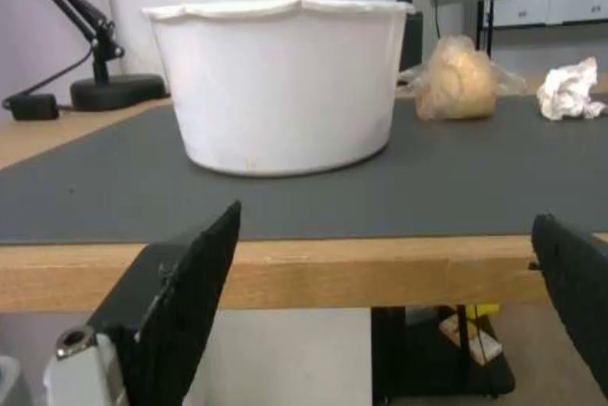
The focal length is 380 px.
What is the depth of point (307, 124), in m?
0.283
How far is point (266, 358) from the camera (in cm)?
105.9
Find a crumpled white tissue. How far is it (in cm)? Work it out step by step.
Position in the image: (571, 90)
Endpoints: (537, 104), (593, 87)
Span in pixels = √((593 − 537)² + (104 − 87)²) = 59 px
Actual span ≈ 6.7 cm
Distance from the camera = focal length × actual span / span in pixels = 380 × 6.7 / 59 = 43.2 cm
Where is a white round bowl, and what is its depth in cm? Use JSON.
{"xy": [282, 84], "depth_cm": 26.7}
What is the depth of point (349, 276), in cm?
20.5
